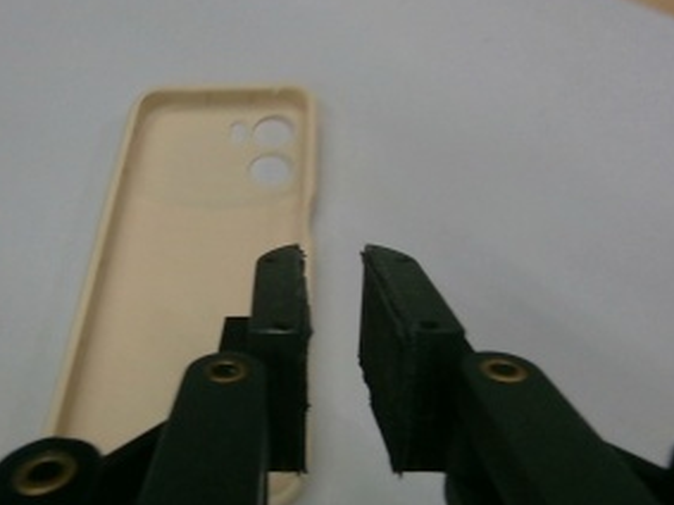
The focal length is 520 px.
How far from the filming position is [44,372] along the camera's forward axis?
165 mm

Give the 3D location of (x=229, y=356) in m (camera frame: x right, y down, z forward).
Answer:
(-0.015, 0.015, 0.073)

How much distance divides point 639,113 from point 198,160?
192 mm

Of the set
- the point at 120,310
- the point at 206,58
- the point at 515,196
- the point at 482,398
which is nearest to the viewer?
the point at 482,398

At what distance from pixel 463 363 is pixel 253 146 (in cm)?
16.6

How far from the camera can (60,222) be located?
7.69 inches

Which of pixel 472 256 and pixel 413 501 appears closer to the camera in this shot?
pixel 413 501

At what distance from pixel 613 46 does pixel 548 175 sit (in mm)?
93

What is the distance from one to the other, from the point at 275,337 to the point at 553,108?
8.17 inches

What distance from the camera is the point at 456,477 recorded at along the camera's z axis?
0.077m

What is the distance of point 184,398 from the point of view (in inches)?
2.51

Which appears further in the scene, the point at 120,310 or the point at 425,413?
the point at 120,310

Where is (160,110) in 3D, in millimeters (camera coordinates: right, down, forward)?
(-80, -64, 229)

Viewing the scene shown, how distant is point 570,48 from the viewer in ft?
0.853

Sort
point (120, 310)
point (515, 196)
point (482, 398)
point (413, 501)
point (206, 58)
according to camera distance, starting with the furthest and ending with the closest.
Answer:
point (206, 58), point (515, 196), point (120, 310), point (413, 501), point (482, 398)

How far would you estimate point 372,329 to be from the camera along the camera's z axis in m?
0.096

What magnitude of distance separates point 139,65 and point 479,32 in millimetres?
169

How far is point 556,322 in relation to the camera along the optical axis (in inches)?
7.26

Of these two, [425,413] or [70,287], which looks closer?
[425,413]

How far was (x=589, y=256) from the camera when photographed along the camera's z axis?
199 millimetres

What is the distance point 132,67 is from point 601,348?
23.2cm

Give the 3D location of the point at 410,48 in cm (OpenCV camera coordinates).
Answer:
(3.5, -9.9, 25.7)

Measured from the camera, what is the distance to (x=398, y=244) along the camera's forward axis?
198 millimetres
